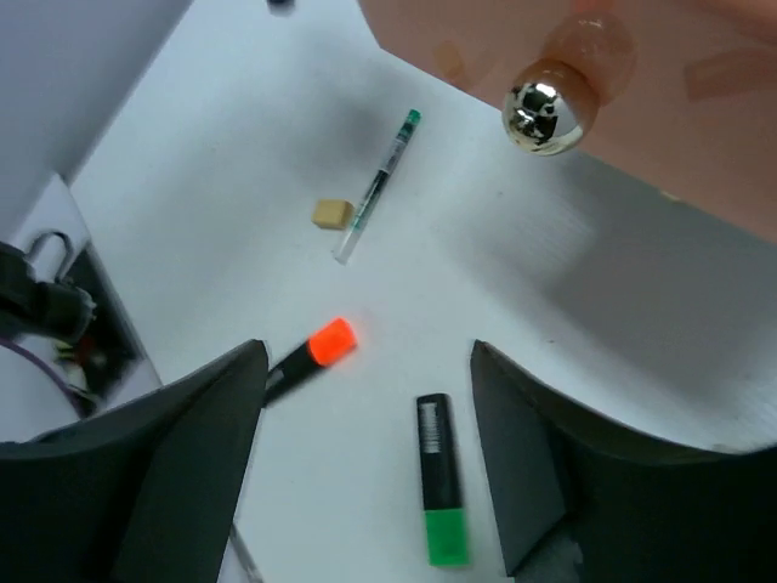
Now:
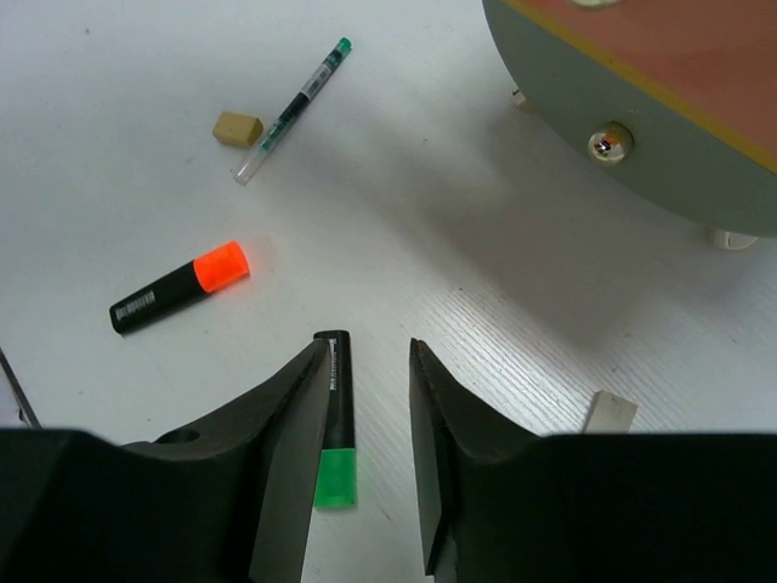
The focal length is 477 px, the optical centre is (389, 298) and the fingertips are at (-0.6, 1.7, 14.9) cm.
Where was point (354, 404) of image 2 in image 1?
[459, 464]
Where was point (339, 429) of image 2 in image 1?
[446, 490]
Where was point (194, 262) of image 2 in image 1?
[310, 340]
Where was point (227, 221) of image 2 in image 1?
[332, 298]
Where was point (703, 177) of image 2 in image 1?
out of view
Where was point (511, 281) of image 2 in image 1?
[606, 330]
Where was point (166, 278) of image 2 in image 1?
[291, 356]
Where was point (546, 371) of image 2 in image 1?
[657, 424]
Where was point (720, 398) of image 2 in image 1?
out of view
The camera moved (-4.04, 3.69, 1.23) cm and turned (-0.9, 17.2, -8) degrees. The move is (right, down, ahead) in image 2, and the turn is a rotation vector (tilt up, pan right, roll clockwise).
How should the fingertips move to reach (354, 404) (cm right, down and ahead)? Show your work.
In image 1: (459, 464)
Lens distortion: small
With the camera's turn undone = (459, 464) rotated by (0.9, -17.2, 8) degrees = (292, 455)
Shift in x = 292 - 354 = -62 px
Pixels from centre = 292 - 389 = -97 px
Depth = (focal length * move right - pixels from centre * move ahead) / shift = (477 * (-4.04) - (-97) * 1.23) / (-62) = (-1927.08 - (-119.31)) / (-62) = -1807.77 / (-62) = 29.2 cm
Right of the camera = (x - centre x) * depth / focal length = (354 - 389) * 29.2 / 477 = -2.1 cm
Down from the camera = (y - centre y) * depth / focal length = (404 - 298) * 29.2 / 477 = 6.5 cm
From the fingertips = (right, down, depth) - fingertips = (-2.1, 6.5, 29.2) - (-0.6, 1.7, 14.9) = (-1.5, 4.8, 14.3) cm
Between the fingers? no
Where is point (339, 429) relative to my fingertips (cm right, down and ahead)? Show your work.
In image 1: (446, 490)
Lens distortion: small
With the camera's turn undone = (446, 490) rotated by (0.9, -17.2, 8) degrees = (275, 481)
Shift in x = 275 - 339 = -64 px
Pixels from centre = 275 - 389 = -114 px
Depth = (focal length * move right - pixels from centre * move ahead) / shift = (477 * (-4.04) - (-114) * 1.23) / (-64) = (-1927.08 - (-140.22)) / (-64) = -1786.86 / (-64) = 27.9 cm
Right of the camera = (x - centre x) * depth / focal length = (339 - 389) * 27.9 / 477 = -2.9 cm
Down from the camera = (y - centre y) * depth / focal length = (429 - 298) * 27.9 / 477 = 7.7 cm
From the fingertips = (right, down, depth) - fingertips = (-2.9, 7.7, 27.9) - (-0.6, 1.7, 14.9) = (-2.3, 6.0, 13.0) cm
Between the fingers? no
